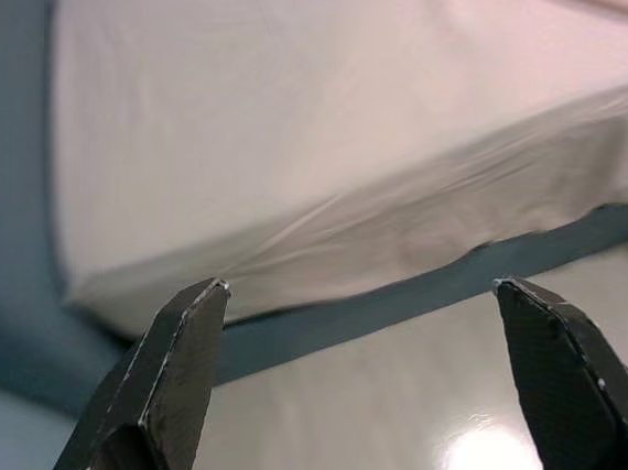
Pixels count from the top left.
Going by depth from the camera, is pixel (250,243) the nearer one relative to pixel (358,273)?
yep
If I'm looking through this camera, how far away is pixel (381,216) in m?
0.615 m
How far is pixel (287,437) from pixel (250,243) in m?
0.428 m
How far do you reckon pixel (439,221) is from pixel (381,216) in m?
0.097 m
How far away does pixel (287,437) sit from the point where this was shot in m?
0.829 m
